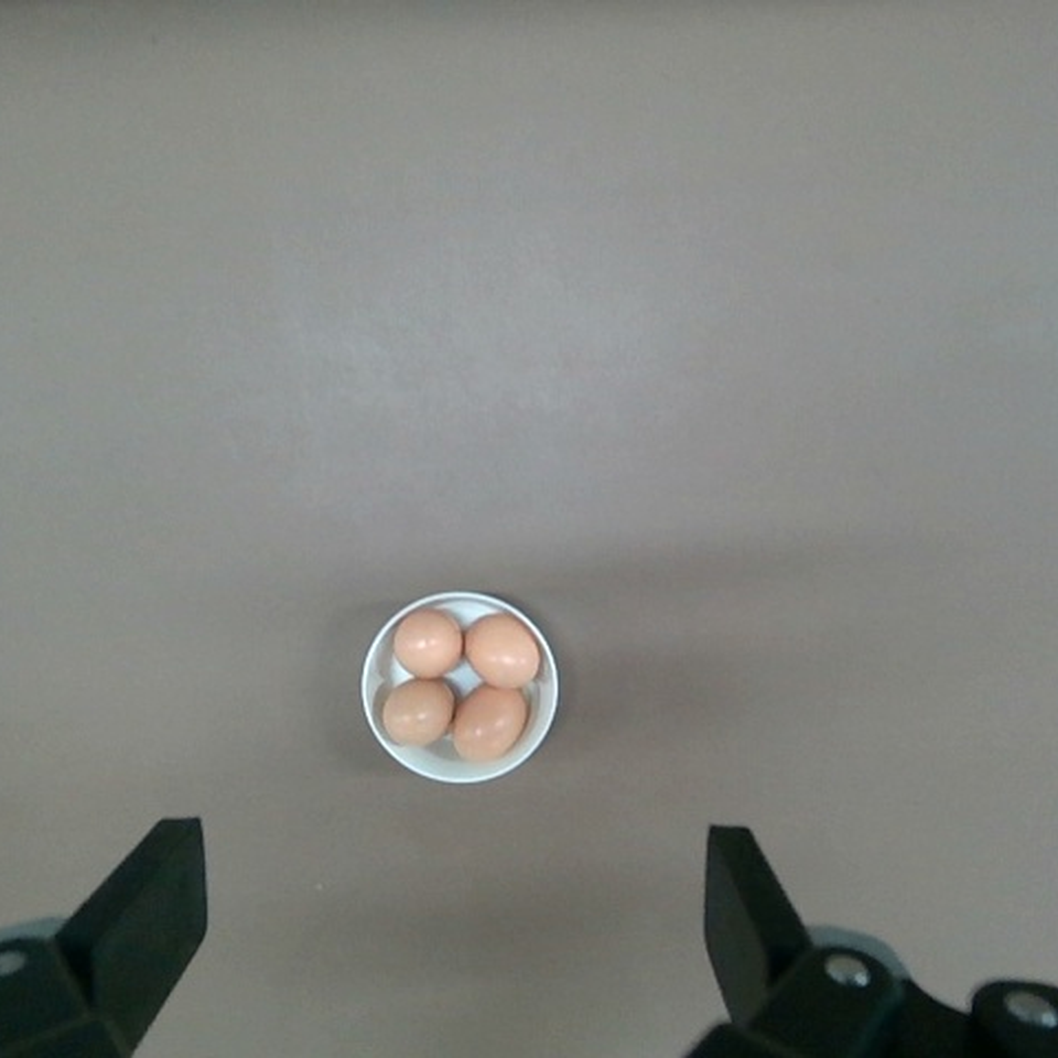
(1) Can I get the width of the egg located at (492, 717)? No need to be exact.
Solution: 4 centimeters
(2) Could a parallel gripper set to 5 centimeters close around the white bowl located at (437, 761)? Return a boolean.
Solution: false
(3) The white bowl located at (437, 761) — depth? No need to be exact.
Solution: 53 centimeters
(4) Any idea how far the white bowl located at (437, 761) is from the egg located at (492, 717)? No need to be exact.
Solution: 5 centimeters
